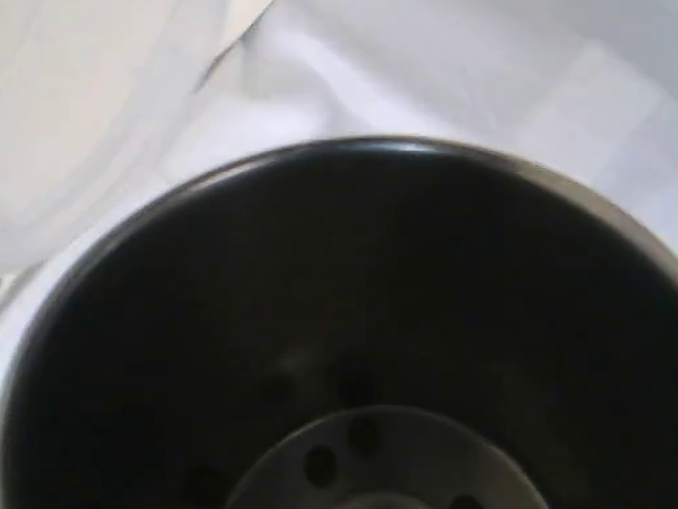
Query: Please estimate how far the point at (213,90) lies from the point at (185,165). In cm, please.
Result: 6.7 centimeters
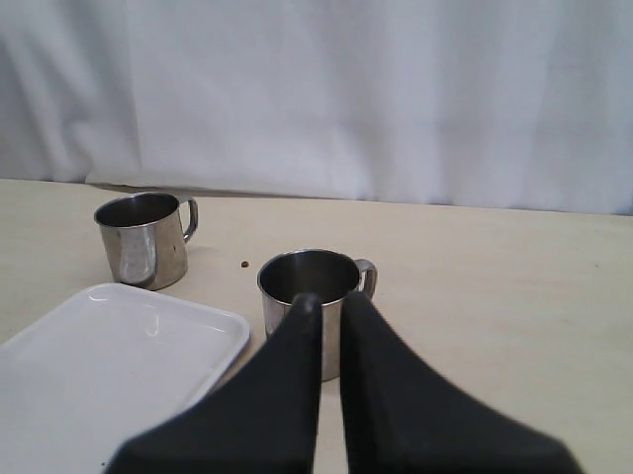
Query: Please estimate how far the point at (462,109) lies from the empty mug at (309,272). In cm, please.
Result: 33.6 centimeters
